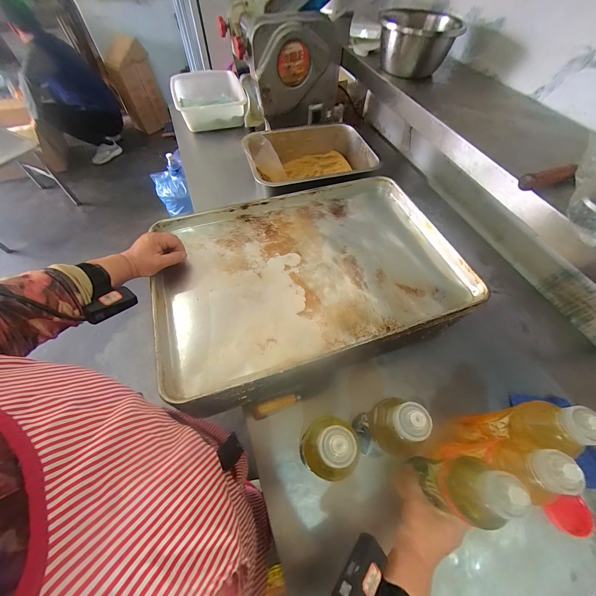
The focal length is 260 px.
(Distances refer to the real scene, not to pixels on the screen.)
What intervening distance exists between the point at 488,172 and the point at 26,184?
9.390 feet

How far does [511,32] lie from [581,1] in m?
0.150

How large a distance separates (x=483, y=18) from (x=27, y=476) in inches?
45.31

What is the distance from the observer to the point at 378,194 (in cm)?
67.9

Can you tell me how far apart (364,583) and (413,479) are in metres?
0.148

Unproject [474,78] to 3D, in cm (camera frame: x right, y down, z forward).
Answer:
(44.3, -55.1, 64.2)

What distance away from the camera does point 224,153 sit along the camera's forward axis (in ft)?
3.420

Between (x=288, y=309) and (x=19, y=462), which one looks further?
(x=288, y=309)

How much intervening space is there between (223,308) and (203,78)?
119.2 cm

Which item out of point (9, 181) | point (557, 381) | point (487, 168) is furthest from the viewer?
point (9, 181)

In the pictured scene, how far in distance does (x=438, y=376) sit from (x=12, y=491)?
61.3 centimetres

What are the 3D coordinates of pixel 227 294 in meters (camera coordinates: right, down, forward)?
(-0.136, -0.007, 0.493)

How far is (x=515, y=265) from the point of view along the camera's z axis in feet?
2.400

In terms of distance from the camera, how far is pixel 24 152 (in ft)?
5.273

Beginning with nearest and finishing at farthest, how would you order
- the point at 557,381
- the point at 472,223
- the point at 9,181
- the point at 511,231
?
the point at 557,381 → the point at 511,231 → the point at 472,223 → the point at 9,181

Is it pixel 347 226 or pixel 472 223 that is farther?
pixel 472 223

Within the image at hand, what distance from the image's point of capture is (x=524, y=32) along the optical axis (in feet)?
1.917

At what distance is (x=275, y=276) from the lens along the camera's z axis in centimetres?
52.6

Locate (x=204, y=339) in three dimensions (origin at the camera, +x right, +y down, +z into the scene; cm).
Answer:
(-16.4, 7.3, 45.0)

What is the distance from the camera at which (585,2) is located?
1.561 ft

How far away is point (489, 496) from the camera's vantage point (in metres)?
0.268

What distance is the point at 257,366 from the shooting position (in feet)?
1.392
